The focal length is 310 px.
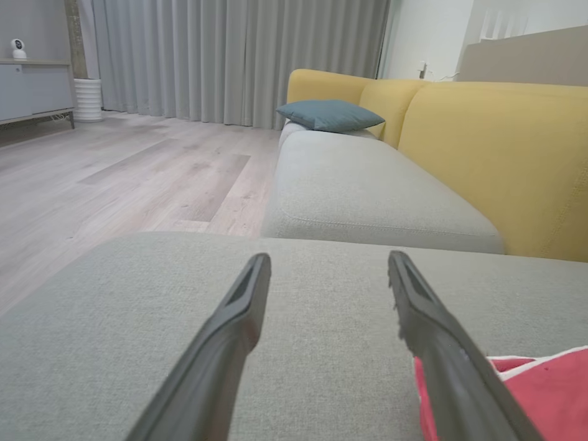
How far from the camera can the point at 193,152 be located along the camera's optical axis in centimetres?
233.5

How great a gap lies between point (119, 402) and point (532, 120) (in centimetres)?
90.9

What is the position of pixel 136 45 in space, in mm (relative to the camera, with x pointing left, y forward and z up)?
(1636, 3385, 1835)

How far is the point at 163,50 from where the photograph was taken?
3.398 meters

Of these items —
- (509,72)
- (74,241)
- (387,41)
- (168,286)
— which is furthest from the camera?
(387,41)

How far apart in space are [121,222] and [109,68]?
10.013ft

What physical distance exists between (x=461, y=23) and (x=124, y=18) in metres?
3.272

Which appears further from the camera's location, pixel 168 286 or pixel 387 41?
pixel 387 41

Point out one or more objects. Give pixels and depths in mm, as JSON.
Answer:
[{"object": "blue pillow", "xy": [328, 114], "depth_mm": 1663}, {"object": "garment", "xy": [551, 397], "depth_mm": 179}, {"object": "yellow backrest", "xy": [551, 166], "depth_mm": 595}, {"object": "grey seat", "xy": [364, 192], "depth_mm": 726}]

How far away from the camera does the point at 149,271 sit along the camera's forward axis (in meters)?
0.372

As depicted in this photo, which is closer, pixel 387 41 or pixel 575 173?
pixel 575 173

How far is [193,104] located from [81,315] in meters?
3.714

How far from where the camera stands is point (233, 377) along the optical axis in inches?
2.75

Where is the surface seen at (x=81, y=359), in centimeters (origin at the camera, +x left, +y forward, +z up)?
(17.1, 25.4, -11.3)

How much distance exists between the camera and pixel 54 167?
176.3 centimetres

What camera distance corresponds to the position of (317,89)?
108.01 inches

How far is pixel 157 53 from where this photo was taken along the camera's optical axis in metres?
3.415

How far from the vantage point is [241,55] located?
3.408 m
